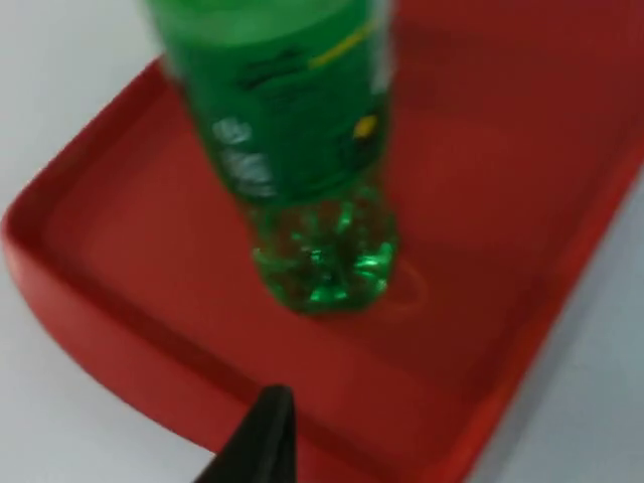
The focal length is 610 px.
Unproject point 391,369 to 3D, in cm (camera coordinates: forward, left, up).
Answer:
(25.7, -3.0, -4.6)

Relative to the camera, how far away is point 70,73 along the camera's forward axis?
1.248 feet

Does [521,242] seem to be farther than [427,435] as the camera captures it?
Yes

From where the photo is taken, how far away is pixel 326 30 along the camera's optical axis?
143mm

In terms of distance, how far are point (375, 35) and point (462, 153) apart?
158 millimetres

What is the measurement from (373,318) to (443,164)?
9.0cm

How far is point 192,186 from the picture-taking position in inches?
12.67

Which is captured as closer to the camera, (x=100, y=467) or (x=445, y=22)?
(x=100, y=467)

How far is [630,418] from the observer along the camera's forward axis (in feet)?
0.779

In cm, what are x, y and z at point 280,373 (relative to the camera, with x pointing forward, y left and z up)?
(26.4, 1.7, -4.9)

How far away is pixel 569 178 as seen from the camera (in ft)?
0.957

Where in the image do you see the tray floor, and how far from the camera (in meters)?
(112, 264), 0.305 meters

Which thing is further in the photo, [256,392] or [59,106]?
[59,106]

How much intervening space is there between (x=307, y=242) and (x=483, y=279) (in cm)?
9.0

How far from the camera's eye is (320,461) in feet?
0.777

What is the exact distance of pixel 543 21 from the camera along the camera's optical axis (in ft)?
1.134

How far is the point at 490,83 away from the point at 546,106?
32 mm

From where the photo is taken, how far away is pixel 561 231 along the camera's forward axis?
0.911 ft
